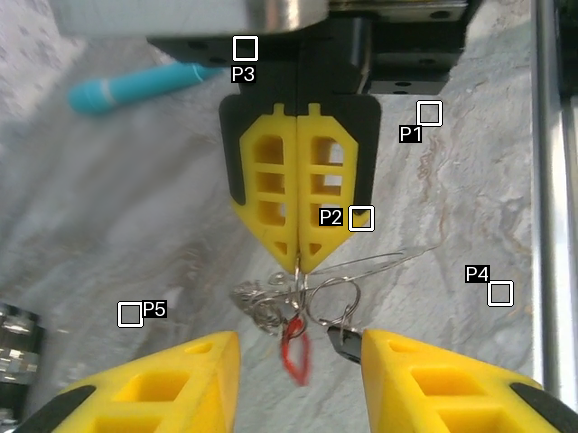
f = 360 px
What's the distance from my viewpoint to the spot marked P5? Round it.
0.34 m
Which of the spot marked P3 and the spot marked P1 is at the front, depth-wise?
the spot marked P3
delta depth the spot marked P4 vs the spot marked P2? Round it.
0.13 m
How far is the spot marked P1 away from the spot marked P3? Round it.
0.29 m
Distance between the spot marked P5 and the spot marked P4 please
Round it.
0.32 m
